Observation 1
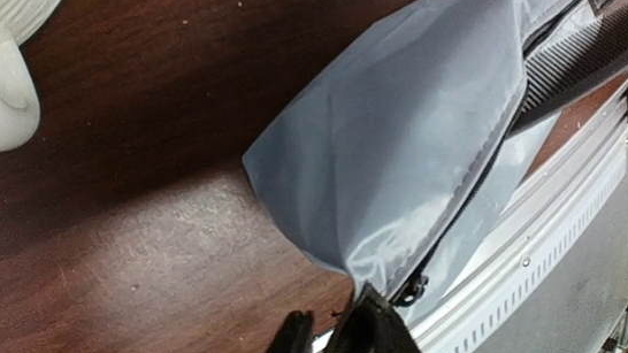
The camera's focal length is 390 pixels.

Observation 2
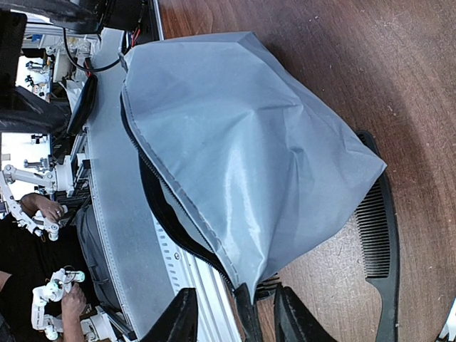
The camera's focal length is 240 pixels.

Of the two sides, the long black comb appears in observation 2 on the right.
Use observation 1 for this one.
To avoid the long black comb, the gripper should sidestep left.
